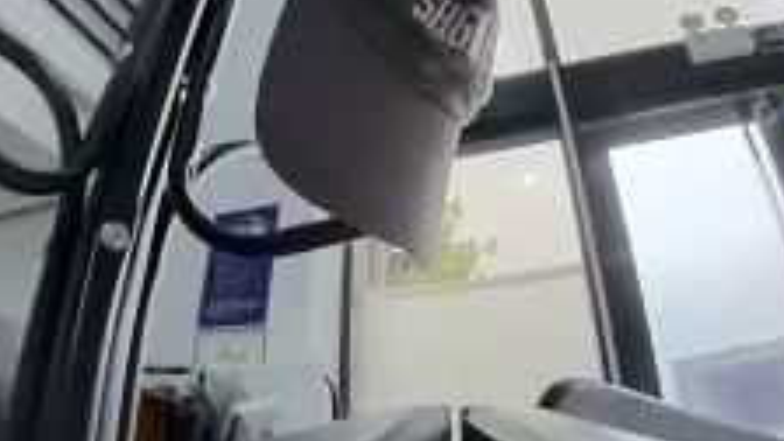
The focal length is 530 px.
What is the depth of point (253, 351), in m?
1.585
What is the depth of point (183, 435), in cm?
119.6
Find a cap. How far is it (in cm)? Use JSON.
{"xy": [383, 54], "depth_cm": 24.9}
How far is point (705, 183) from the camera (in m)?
1.831
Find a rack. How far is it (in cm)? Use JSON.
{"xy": [110, 264], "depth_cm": 19.1}
